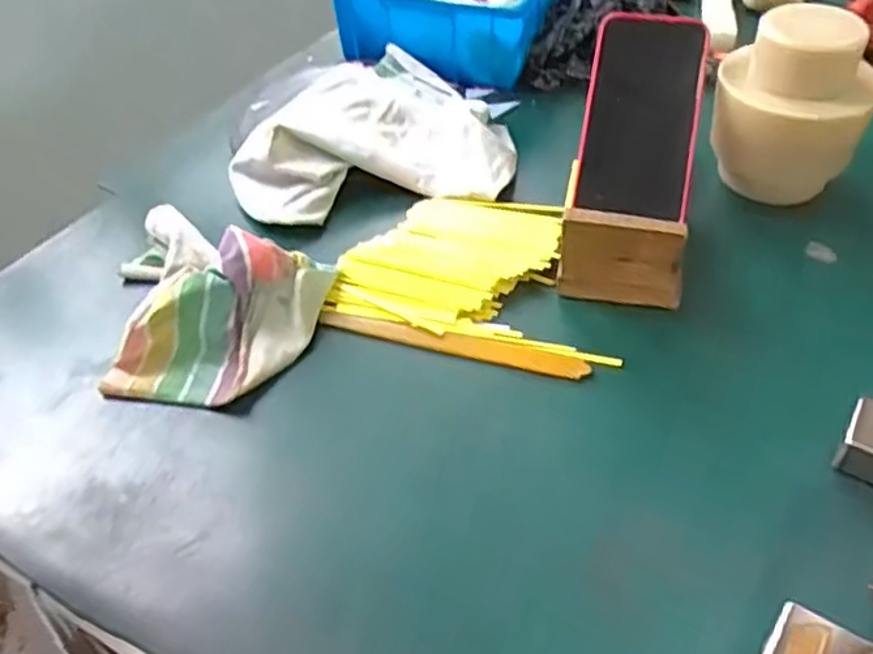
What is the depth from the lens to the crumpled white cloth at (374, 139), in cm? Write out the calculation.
Edge pixels: (227, 176), (510, 133)
Physical size across the line of sight ≈ 24.6 cm
Size in pixels = √((510 - 227)² + (176 - 133)²) = 286 px
Focal length ≈ 750 px
Distance from the camera = focal length · physical size / size in pixels = 750 · 24.6 / 286 = 64.5 cm
